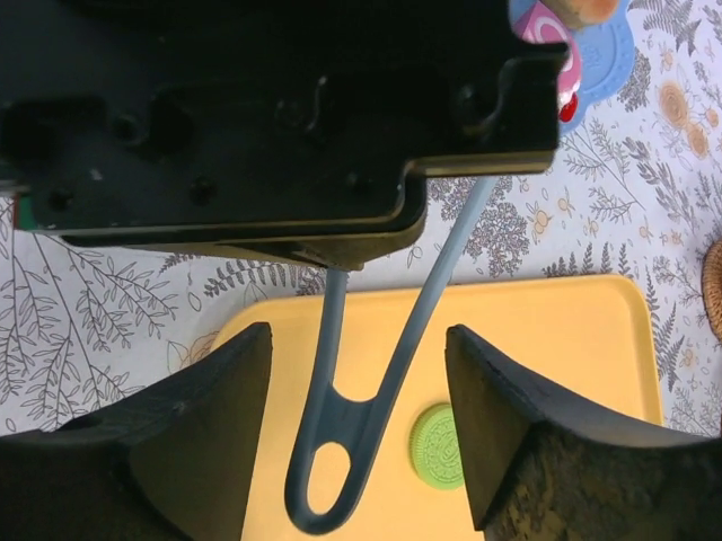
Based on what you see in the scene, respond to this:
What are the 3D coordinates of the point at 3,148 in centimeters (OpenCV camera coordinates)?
(-4.7, -1.6, 6.3)

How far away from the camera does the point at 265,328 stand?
0.453 feet

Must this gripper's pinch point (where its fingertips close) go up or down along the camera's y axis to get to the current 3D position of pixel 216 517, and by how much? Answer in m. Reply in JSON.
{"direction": "down", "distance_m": 0.027}

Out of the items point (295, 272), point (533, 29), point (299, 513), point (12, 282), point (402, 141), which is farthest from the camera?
point (533, 29)

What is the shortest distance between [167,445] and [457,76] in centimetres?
6.3

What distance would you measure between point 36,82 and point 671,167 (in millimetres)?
462

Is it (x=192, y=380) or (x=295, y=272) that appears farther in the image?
(x=295, y=272)

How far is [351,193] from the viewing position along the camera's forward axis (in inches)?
2.41

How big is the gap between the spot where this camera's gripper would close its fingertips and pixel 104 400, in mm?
125

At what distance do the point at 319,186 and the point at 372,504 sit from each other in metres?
0.23

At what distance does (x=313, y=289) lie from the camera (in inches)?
9.90

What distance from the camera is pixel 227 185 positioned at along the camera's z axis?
0.208ft

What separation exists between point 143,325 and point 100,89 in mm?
173

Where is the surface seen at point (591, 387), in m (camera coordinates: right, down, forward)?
(0.156, 0.079, 0.328)

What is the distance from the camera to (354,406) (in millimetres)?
131

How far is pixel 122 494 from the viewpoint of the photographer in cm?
5.7

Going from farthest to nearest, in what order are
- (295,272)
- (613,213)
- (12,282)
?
(613,213)
(295,272)
(12,282)

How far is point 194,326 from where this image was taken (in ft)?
0.73

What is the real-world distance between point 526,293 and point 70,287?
9.89 inches

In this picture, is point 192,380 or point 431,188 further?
point 431,188

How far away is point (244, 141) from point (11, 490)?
45 mm

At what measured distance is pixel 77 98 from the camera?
6.1 centimetres

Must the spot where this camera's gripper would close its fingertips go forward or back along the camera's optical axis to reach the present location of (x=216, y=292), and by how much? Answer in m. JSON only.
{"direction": "forward", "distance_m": 0.081}

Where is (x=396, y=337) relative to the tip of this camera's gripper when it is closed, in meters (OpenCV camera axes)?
(0.020, 0.016, 0.116)

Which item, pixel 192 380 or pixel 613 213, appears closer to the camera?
pixel 192 380

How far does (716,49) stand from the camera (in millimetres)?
462

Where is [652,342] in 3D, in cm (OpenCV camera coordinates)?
(20.7, 5.1, 34.4)
